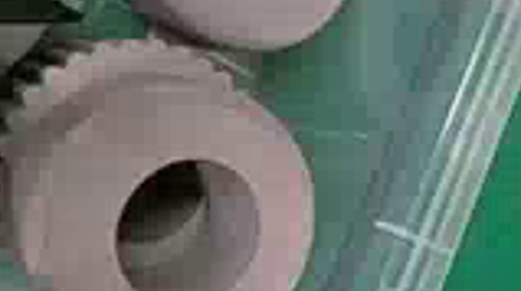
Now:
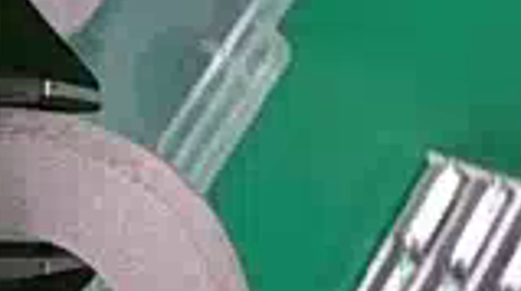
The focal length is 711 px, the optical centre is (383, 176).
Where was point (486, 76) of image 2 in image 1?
out of view
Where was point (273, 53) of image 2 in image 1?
out of view
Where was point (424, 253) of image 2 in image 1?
out of view
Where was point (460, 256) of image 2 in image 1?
out of view
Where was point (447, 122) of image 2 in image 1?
out of view
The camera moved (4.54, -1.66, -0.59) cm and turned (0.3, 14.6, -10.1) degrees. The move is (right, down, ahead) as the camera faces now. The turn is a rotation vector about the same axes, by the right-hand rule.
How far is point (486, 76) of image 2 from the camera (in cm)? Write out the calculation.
Same point in image 1: out of view, so can't triangulate
Depth by eye ≈ 61.9 cm
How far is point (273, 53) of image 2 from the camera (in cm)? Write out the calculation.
Same point in image 1: out of view, so can't triangulate
Depth by eye ≈ 27.8 cm
